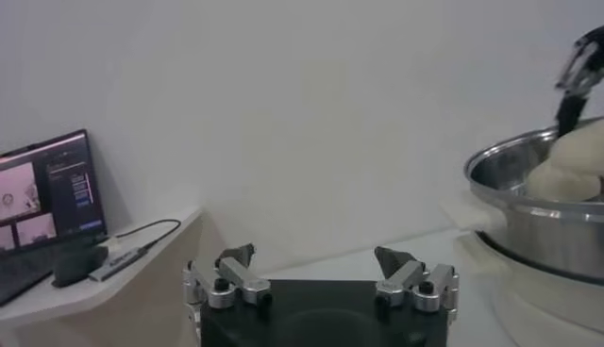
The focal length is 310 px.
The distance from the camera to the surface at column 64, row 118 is 73 centimeters.
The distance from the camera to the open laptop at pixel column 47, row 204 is 74 centimeters.
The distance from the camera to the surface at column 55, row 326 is 87 centimeters.
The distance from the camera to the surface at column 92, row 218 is 72 centimeters.
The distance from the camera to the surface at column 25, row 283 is 53 centimeters.
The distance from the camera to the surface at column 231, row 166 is 71 centimeters.
